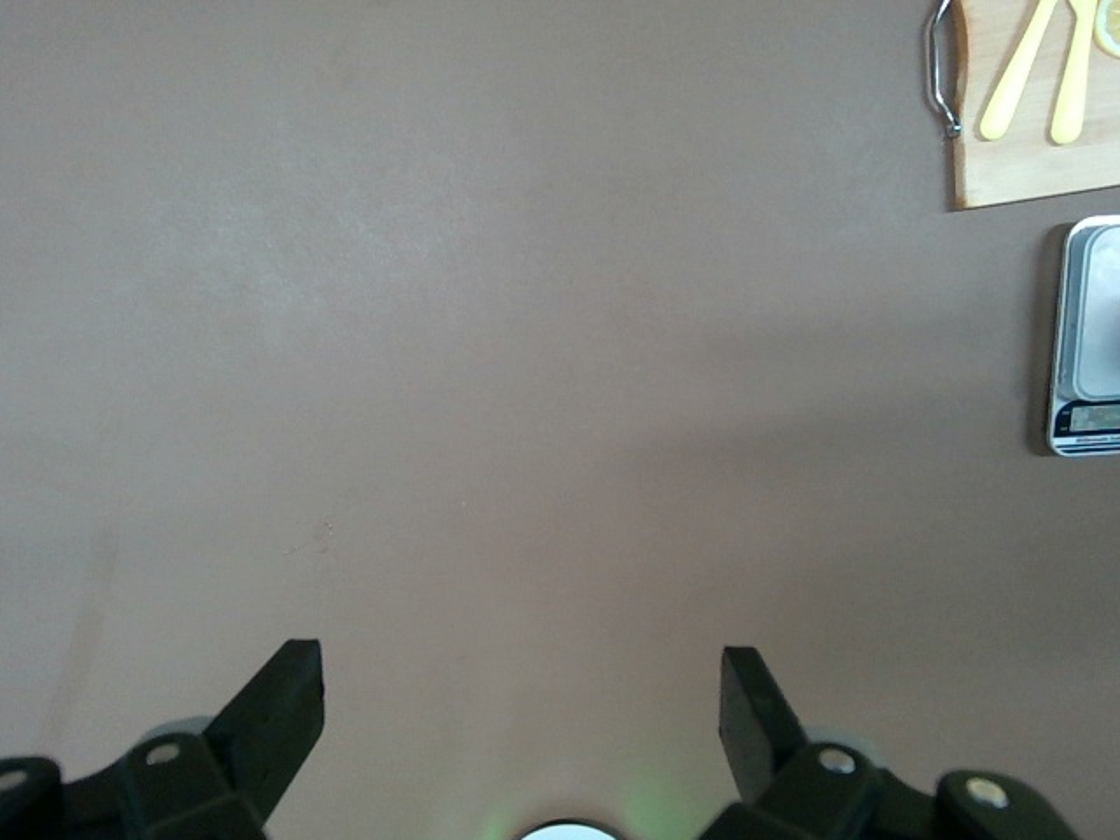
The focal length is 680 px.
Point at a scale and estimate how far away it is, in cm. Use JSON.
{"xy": [1087, 342], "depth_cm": 55.7}
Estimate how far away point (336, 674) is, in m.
0.67
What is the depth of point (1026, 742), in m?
0.68
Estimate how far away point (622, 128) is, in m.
0.56
